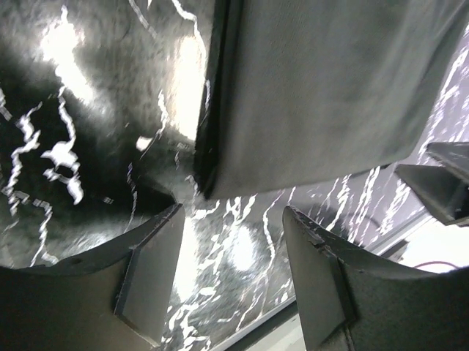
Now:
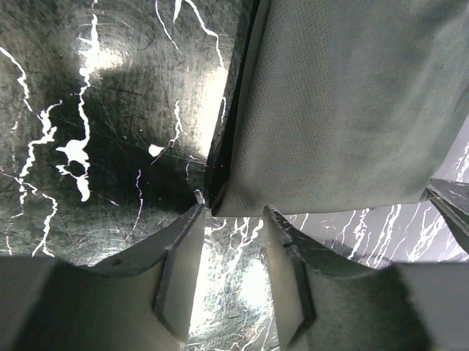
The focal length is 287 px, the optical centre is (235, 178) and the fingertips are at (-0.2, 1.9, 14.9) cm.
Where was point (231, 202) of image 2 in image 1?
[222, 185]
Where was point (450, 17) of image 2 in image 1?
out of view
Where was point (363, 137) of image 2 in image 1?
[343, 107]
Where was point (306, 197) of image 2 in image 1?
[293, 172]
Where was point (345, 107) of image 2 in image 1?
[325, 80]
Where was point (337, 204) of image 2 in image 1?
[322, 174]
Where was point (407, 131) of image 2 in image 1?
[384, 96]
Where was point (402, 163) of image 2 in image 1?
[380, 127]
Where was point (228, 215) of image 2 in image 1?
[221, 197]
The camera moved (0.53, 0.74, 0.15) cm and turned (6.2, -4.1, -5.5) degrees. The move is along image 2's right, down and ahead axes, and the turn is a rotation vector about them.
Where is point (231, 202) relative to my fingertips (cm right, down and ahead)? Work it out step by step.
In image 1: (222, 185)
Lens distortion: small
With the camera's turn undone = (222, 185) rotated by (-6.2, 4.1, 5.5) degrees = (240, 216)
Parallax in y = 216 - 202 = 14 px
Pixels from centre = 216 - 178 = 38 px
Depth = (focal length × move down - pixels from centre × move ahead) / parallax = (287 × 0.74 - 38 × 0.15) / 14 = (212.38 - 5.7) / 14 = 206.68 / 14 = 14.8 cm
Right of the camera = (x - centre x) × depth / focal length = (231 - 235) × 14.8 / 287 = -0.2 cm
Down from the camera = (y - centre y) × depth / focal length = (202 - 178) × 14.8 / 287 = 1.2 cm
Offset = (right, down, depth) - fingertips = (-0.2, 1.2, 14.8) - (-0.2, 1.9, 14.9) = (0.0, -0.7, -0.1) cm
Would the fingertips close on that exact spot? yes
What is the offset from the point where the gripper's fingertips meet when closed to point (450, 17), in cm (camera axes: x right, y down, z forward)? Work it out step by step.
In image 1: out of view, so can't triangulate
Depth ≈ 17.9 cm
Right of the camera ≈ 13.6 cm
Down from the camera ≈ -10.2 cm
Offset = (right, down, depth) - fingertips = (13.6, -10.2, 17.9) - (-0.2, 1.9, 14.9) = (13.8, -12.1, 3.0) cm
Would the fingertips close on that exact spot? no
